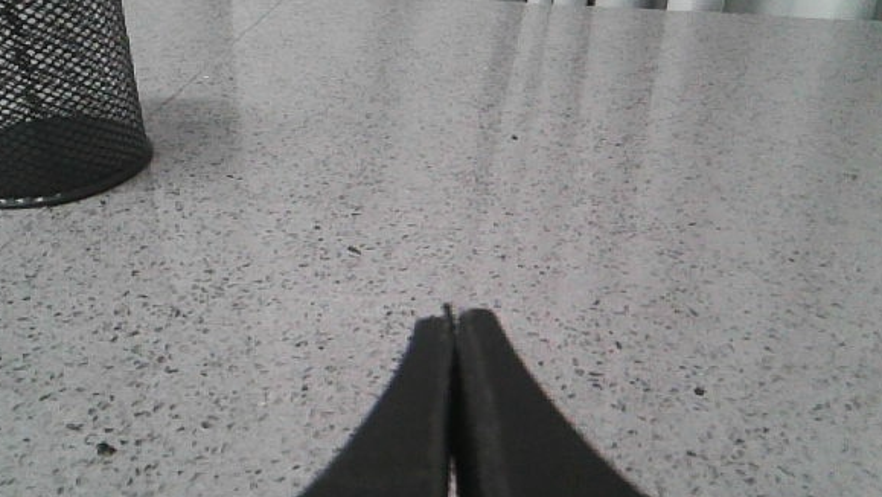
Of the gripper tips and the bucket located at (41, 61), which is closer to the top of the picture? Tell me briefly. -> The bucket located at (41, 61) is nearer the top of the picture than the gripper tips.
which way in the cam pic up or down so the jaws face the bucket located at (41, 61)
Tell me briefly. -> Should be up.
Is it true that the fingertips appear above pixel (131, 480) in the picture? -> Yes.
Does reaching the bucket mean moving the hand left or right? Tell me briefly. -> Left, that's it.
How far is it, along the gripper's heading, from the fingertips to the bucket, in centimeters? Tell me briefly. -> Roughly 16.9 cm.
